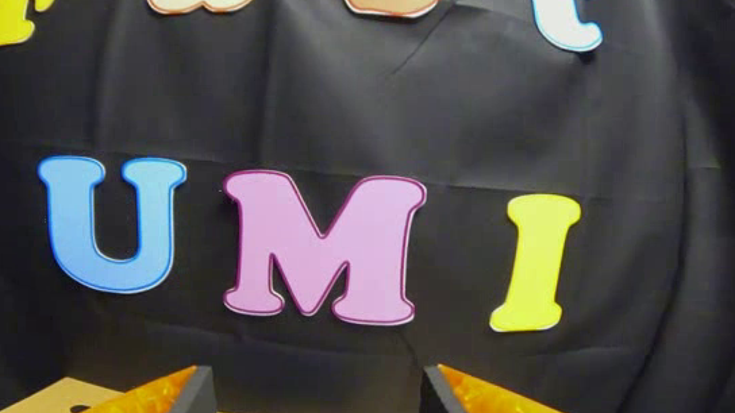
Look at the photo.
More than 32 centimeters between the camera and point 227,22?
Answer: Yep
